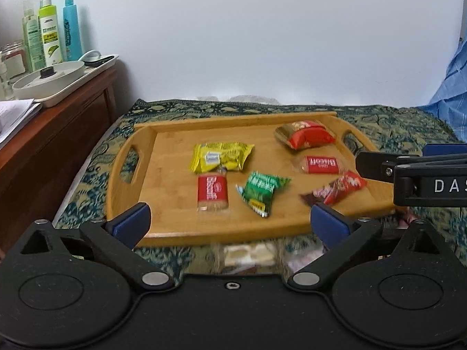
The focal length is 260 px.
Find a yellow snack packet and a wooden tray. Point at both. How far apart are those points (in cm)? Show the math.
Yellow snack packet: at (209, 156), depth ~ 33.6 cm
Wooden tray: at (163, 180), depth ~ 33.1 cm
Offset in the image plane ~ 7.0 cm
Depth offset = 33.6 - 33.1 = 0.5 cm
Total distance = sqrt(offset in the image plane**2 + depth offset**2) = sqrt(7.0**2 + 0.5**2) = 7.0 cm
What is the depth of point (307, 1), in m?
0.528
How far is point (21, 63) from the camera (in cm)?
46.7
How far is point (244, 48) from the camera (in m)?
0.592
